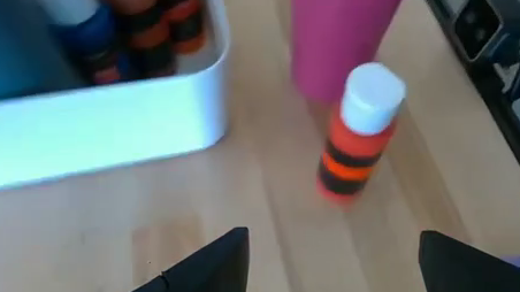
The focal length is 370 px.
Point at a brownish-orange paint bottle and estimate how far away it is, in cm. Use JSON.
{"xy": [178, 1], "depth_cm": 24.7}
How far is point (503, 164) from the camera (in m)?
0.271
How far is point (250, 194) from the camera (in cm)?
24.5
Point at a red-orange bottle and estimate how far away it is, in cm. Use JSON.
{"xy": [362, 118], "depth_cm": 17.0}
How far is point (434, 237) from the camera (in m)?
0.099
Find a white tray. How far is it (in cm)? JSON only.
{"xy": [17, 141], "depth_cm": 19.6}
